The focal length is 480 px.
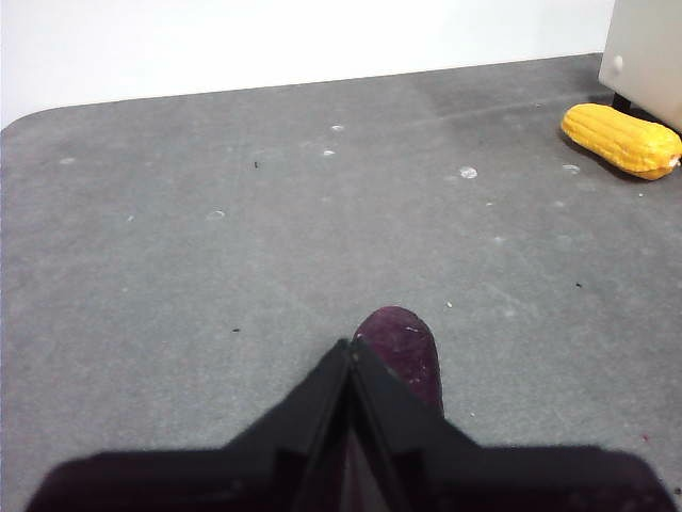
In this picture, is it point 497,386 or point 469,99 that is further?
point 469,99

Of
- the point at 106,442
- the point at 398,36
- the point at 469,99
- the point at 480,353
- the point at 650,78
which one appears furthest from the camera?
the point at 398,36

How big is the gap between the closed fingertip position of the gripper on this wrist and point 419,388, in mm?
94

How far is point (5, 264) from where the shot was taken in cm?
37.5

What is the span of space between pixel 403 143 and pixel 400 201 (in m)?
0.125

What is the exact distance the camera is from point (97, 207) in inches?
17.35

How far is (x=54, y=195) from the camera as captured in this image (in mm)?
465

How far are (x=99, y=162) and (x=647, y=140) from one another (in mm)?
527

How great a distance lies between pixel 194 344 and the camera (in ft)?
0.955

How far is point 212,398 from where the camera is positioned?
25.7cm

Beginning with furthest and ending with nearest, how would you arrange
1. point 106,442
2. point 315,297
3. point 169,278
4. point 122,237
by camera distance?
point 122,237, point 169,278, point 315,297, point 106,442

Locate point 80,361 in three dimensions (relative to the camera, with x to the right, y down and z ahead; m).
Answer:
(-0.158, 0.061, 0.286)

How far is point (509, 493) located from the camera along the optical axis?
0.168 feet

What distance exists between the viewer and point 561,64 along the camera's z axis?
27.75 inches

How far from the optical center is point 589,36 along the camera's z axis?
29.14 inches

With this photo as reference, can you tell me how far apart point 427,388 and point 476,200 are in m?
0.234

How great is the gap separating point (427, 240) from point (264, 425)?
290 millimetres

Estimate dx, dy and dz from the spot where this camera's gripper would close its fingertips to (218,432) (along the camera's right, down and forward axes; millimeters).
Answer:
(-65, 57, 117)

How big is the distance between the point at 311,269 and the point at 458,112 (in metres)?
0.332

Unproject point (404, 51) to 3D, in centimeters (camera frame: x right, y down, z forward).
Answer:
(8.2, -30.4, 72.0)

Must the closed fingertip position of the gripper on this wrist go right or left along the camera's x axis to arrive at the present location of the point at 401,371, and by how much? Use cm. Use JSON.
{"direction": "right", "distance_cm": 2.2}

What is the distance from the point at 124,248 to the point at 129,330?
0.102 meters

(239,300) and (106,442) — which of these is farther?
(239,300)

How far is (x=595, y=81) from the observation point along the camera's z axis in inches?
24.83

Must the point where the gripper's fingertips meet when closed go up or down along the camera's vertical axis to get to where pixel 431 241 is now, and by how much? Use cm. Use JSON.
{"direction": "up", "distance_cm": 4.1}

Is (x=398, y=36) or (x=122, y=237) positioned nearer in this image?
(x=122, y=237)

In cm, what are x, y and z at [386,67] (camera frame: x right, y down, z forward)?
(5.6, -28.4, 73.0)
